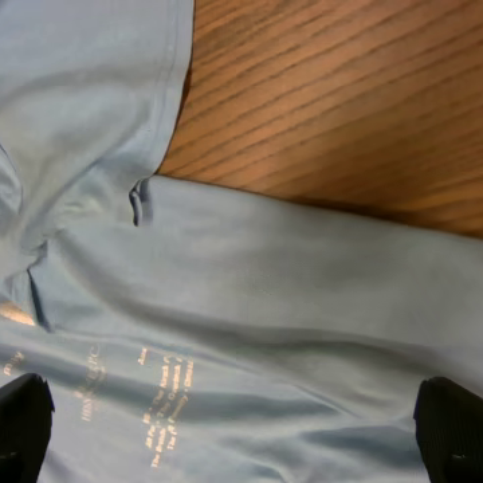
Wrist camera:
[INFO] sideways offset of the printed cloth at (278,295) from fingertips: right by 2.8 centimeters
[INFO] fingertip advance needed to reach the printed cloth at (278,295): 16.2 centimeters
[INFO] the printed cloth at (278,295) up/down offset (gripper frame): down by 7.4 centimeters
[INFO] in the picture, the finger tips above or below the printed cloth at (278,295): below
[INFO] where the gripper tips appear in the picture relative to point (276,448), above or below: above
